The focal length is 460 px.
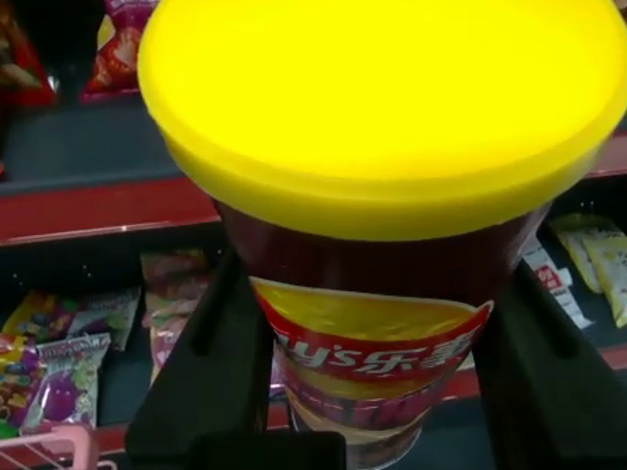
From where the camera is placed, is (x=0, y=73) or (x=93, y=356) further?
(x=93, y=356)

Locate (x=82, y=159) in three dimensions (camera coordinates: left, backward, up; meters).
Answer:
(0.197, -0.397, 0.064)

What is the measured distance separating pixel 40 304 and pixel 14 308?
0.143 feet

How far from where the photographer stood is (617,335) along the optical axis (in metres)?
0.714

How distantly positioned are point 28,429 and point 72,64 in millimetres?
496

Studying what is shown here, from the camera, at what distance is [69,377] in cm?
68.2

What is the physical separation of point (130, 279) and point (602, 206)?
0.943m

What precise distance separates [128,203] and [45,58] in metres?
0.310

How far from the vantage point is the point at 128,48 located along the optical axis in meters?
0.474

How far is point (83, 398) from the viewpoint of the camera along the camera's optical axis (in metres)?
0.664

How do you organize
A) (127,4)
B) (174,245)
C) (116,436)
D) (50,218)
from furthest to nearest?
(174,245) > (116,436) > (127,4) > (50,218)

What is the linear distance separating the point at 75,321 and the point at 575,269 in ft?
2.915

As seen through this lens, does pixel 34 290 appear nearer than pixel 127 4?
No

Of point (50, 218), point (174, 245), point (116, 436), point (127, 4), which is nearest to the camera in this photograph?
point (50, 218)

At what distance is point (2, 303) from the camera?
83.0 centimetres

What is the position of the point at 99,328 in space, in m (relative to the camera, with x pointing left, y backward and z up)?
(0.352, -0.766, -0.155)

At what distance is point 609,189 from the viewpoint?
2.922 feet

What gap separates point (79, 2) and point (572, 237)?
875mm

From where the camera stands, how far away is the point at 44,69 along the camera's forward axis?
518 mm

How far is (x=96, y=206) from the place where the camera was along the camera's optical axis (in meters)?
0.367

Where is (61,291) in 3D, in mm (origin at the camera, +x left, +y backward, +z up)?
(457, -847, -104)

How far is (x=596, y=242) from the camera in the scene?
83.0 cm

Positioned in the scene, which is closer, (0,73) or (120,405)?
(0,73)
